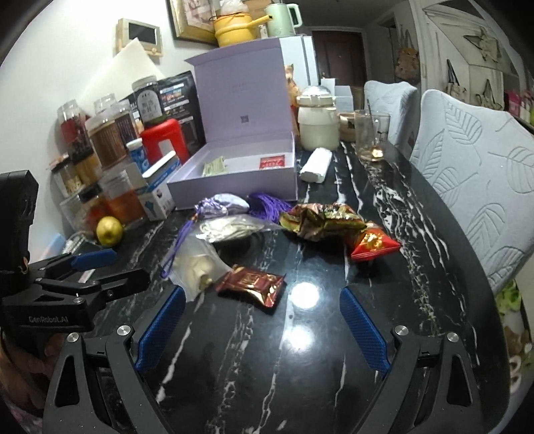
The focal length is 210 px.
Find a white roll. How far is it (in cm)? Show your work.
Pixel: (315, 165)
Edges: (306, 162), (328, 169)
Size in pixels = √((328 − 306)² + (169 − 162)²) = 23 px
True size ≈ 4.3 cm
Depth = focal length × true size / size in pixels = 210 × 4.3 / 23 = 39.3 cm
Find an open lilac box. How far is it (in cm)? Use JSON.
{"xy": [240, 184], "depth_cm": 31.0}
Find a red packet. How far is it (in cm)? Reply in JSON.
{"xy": [374, 244], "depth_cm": 18.0}
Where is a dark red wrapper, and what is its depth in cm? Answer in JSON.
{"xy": [252, 284], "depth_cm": 19.7}
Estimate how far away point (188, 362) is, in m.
0.150
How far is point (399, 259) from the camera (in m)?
0.198
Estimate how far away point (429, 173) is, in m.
0.350
